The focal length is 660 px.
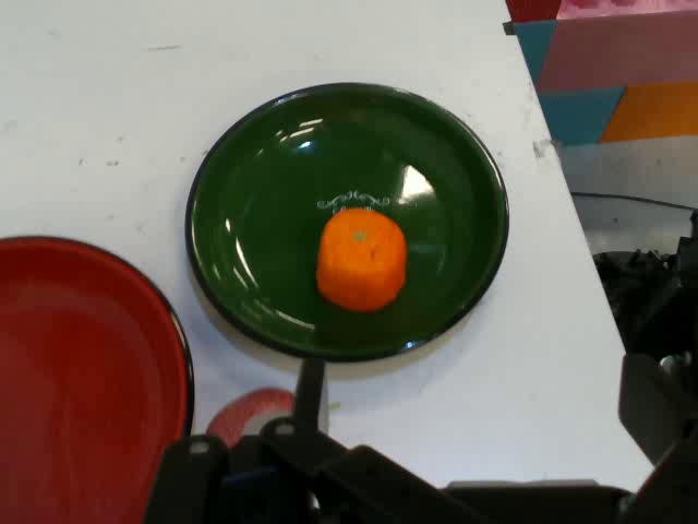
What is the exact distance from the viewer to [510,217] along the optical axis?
1.592 ft

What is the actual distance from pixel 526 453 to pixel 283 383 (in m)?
0.158

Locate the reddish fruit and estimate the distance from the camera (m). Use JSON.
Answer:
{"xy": [249, 412], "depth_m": 0.372}

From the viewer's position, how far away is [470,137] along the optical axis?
480mm

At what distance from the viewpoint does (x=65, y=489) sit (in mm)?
401

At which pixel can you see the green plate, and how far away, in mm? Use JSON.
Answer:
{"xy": [251, 217], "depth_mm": 488}

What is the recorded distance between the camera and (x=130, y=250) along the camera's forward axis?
1.585ft

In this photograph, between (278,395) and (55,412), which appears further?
(55,412)

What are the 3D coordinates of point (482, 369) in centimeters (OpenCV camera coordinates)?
(8.7, 7.1, 43.1)

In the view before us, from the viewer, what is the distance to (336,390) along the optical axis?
1.404 ft

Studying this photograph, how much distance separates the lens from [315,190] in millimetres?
499

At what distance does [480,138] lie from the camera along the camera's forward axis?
52.0cm

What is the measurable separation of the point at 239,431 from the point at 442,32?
1.271ft

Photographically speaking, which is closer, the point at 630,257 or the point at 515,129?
the point at 515,129

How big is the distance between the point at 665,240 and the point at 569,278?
78.9cm

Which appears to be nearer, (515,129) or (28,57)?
(515,129)

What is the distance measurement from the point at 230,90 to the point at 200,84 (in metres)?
0.027

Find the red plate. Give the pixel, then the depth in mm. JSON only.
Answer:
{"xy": [77, 371], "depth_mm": 435}

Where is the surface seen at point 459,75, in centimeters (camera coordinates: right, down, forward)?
(9.2, -15.5, 55.2)

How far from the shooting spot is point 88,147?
0.529m
